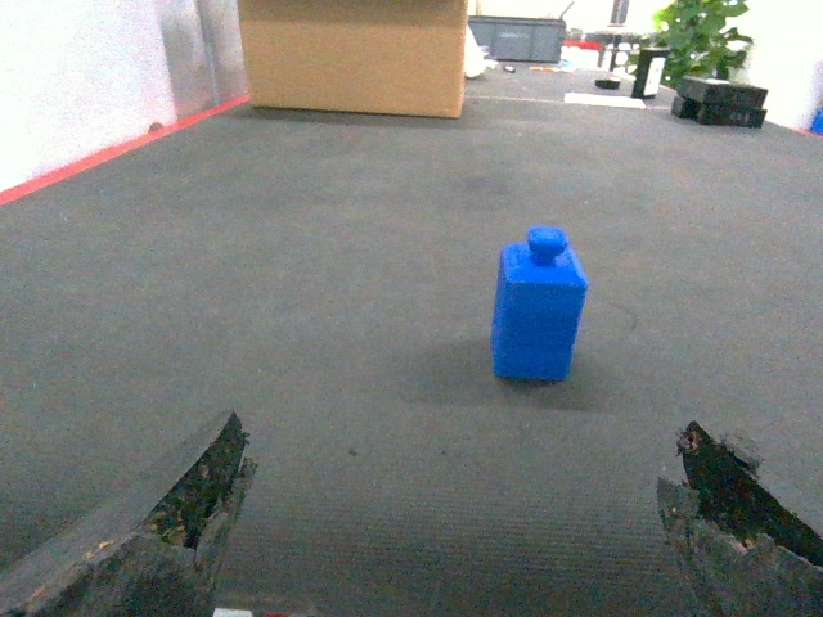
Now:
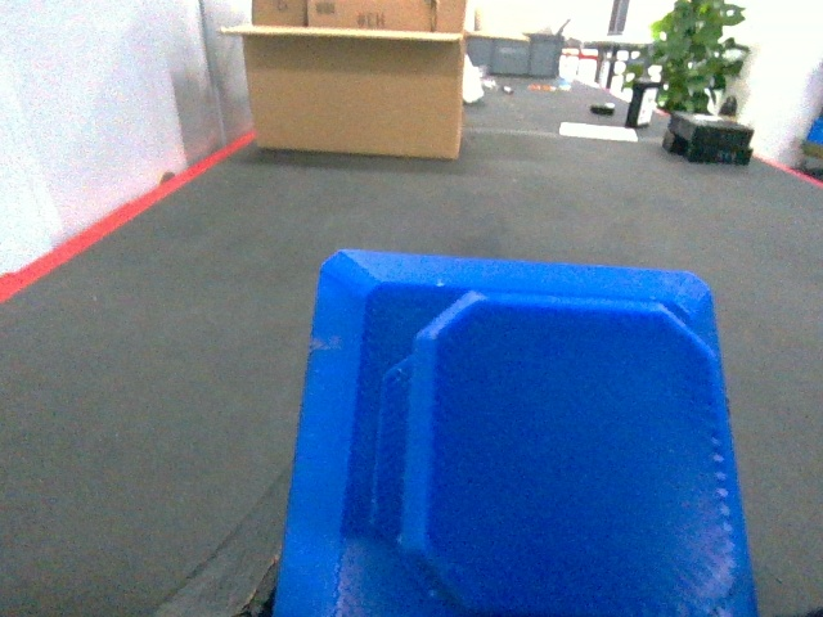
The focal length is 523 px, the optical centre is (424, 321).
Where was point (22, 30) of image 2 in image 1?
out of view
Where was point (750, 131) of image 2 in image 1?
[763, 92]
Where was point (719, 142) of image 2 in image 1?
[732, 102]
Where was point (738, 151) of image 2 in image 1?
[752, 112]
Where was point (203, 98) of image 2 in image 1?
[195, 53]
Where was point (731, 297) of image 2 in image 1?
[756, 227]
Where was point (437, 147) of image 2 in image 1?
[439, 104]
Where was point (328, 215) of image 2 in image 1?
[324, 157]
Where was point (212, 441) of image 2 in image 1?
[186, 339]
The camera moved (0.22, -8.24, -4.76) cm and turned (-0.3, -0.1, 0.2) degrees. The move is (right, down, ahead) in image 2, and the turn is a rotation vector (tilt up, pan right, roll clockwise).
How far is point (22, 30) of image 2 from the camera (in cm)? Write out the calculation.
In image 1: out of view, so can't triangulate
Depth ≈ 64.2 cm
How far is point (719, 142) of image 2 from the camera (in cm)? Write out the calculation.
In image 1: (732, 102)
Lens distortion: small
Without the rotation = (732, 102) rotated by (0.3, 0.1, -0.2) degrees = (733, 97)
Disparity in y = 97 - 142 = -45 px
Pixels from centre = 97 - 321 = -224 px
Depth = (focal length · move down - pixels from centre · move ahead) / disparity = (523 · (-8.24) - (-224) · (-4.76)) / (-45) = (-4309.52 - 1066.24) / (-45) = -5375.76 / (-45) = 119.5 cm
